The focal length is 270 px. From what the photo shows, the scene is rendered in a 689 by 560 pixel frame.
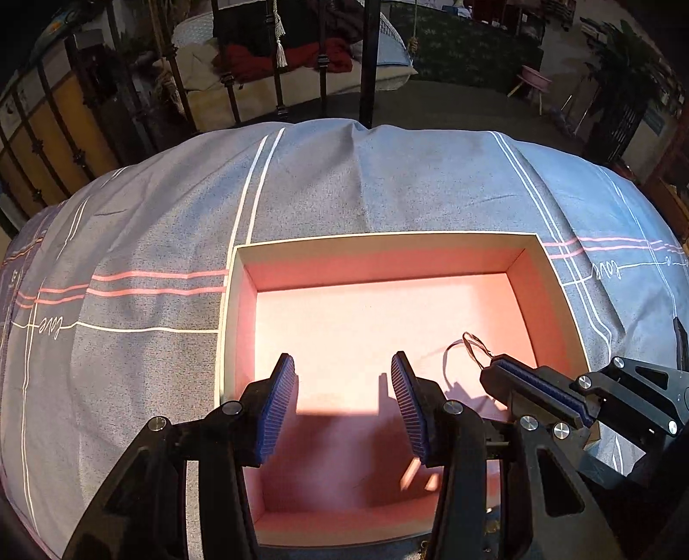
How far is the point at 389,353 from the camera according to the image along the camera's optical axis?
0.16 meters

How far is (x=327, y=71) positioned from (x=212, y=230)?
3.423ft

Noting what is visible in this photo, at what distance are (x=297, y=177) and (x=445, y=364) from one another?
0.644ft

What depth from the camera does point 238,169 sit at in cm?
21.5

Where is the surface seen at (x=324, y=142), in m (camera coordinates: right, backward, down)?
(-0.021, -0.250, -0.157)

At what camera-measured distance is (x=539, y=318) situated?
14.9 centimetres

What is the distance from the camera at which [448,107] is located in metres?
1.38

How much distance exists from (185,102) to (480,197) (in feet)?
2.10

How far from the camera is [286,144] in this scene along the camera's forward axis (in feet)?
0.78

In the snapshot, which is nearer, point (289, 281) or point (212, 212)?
point (289, 281)

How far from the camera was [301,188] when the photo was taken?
219 millimetres

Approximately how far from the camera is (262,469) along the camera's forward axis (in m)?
0.12

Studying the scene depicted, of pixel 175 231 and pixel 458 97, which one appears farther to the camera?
pixel 458 97

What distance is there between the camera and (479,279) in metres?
0.18

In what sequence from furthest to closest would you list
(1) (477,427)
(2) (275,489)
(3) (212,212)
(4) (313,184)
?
(4) (313,184) > (3) (212,212) > (2) (275,489) > (1) (477,427)

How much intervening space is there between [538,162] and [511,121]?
1878 mm

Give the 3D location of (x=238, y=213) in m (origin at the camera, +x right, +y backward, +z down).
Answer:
(-0.089, -0.204, -0.065)

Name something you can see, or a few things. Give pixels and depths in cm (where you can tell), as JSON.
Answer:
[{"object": "bangle", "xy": [467, 345]}, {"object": "shallow open box", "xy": [379, 254], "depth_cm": 15.4}, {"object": "grey-blue bedspread", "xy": [172, 224], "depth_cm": 18.1}]
